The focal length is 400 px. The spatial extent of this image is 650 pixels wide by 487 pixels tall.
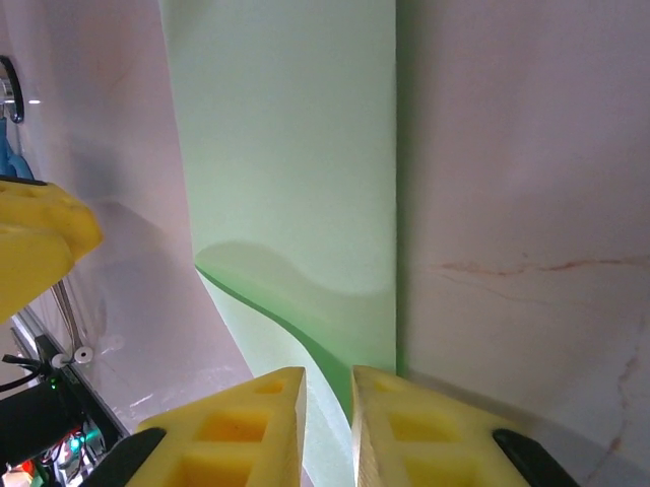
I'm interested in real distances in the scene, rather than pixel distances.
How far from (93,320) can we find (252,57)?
261mm

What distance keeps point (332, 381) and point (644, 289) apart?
8.2cm

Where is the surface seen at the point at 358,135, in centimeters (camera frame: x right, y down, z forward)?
(0.8, -2.5, 9.4)

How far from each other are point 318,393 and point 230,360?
5.5 cm

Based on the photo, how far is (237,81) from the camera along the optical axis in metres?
0.118

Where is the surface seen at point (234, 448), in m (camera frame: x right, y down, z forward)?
(-0.013, 0.031, 0.059)

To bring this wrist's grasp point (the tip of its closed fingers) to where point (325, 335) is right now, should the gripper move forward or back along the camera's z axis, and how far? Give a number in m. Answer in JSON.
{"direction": "forward", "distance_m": 0.023}

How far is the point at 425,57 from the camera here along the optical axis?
78 millimetres

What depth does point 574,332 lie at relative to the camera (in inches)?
2.83

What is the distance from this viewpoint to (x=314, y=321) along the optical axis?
0.390 ft

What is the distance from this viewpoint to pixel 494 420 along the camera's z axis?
66 mm

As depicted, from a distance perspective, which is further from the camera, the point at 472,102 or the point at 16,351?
the point at 16,351

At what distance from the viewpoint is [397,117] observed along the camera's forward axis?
8.5cm

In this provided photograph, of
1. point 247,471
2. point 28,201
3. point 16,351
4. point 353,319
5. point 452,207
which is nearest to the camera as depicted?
point 247,471

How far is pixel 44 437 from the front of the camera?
0.362 meters

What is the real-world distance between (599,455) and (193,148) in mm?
141

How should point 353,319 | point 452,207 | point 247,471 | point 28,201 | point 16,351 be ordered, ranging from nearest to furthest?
point 247,471 < point 452,207 < point 353,319 < point 28,201 < point 16,351

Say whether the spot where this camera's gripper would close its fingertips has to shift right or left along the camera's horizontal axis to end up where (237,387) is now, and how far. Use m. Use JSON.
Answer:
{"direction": "left", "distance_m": 0.018}

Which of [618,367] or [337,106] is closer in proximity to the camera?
[618,367]

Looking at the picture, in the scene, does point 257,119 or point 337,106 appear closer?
point 337,106

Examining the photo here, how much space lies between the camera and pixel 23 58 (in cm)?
25.5

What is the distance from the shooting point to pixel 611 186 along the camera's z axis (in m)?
0.063

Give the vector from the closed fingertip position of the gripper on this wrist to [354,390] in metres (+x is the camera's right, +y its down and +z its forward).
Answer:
(0.005, -0.004, -0.012)

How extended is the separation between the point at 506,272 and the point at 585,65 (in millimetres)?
37

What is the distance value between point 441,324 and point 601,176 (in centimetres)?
4.4

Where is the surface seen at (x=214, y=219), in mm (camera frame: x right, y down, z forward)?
(-39, -9, 145)

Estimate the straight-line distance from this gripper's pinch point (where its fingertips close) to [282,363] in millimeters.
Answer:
44
